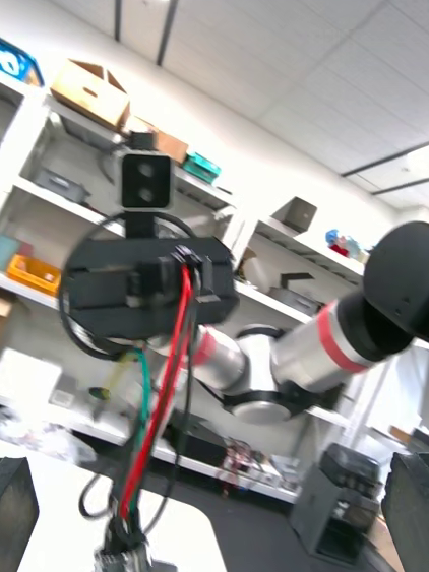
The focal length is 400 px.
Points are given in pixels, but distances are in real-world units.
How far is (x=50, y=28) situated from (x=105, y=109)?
110.8 centimetres

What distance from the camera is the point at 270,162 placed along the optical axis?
3.175m

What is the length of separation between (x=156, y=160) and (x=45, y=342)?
8.389ft

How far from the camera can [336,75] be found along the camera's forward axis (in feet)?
7.697

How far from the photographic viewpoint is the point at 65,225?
8.979 ft

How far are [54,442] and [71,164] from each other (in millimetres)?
1803

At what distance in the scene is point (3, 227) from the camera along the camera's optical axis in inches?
99.37

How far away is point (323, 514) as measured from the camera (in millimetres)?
2404

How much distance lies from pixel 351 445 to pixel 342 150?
2210 mm

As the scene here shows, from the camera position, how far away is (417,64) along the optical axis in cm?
206.6

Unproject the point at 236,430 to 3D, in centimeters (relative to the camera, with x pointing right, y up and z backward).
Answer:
(16.3, -107.3, -294.8)

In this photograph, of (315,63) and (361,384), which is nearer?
(315,63)

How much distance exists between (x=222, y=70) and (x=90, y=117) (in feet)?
3.347

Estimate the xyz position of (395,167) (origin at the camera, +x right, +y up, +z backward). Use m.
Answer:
(1.370, 0.900, -2.981)

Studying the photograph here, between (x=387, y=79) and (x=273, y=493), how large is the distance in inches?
104.59

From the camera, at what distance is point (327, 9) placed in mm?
1960

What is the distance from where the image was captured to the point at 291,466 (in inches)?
113.46

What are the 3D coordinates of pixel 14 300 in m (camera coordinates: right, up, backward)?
(-1.174, -0.084, -2.351)

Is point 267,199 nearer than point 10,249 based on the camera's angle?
No

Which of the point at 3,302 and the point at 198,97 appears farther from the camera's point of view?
the point at 198,97

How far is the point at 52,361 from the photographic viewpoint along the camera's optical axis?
2.604m
